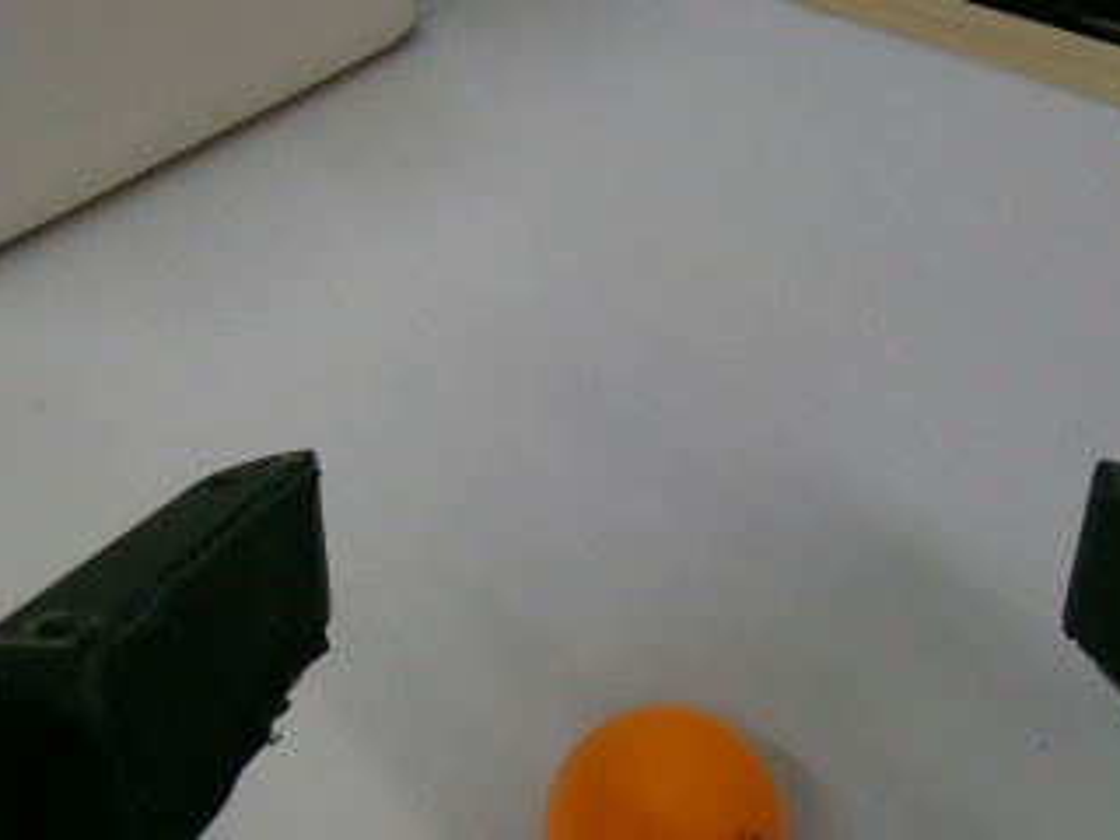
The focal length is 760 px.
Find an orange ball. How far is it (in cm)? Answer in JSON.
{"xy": [663, 778], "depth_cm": 11.6}
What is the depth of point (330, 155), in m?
0.276
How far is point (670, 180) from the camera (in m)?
0.257
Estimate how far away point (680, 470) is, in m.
0.188
